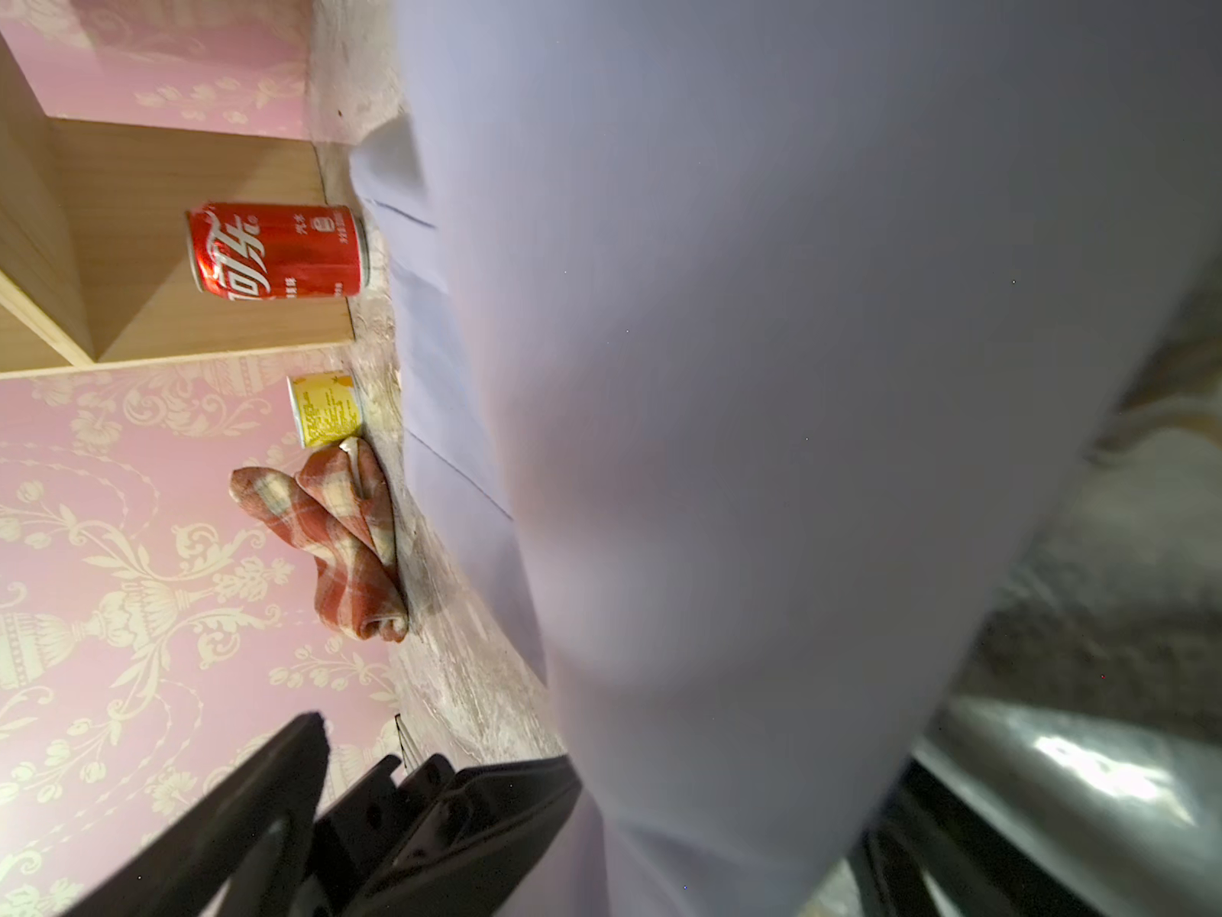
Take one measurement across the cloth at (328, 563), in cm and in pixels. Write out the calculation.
Actual size ≈ 17.4 cm
Opposite edges: (302, 468), (348, 634)
Size in the image = sqrt((348 - 302)^2 + (634 - 468)^2) = 172 px
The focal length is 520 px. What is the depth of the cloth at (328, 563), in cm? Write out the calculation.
Distance from the camera = focal length * actual size / size in the image = 520 * 17.4 / 172 = 52.6 cm
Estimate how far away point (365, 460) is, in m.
0.535
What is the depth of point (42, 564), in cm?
60.6
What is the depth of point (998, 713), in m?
0.085
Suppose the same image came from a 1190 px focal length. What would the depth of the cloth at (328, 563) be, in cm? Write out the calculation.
Distance from the camera = focal length * actual size / size in the image = 1190 * 17.4 / 172 = 120.4 cm
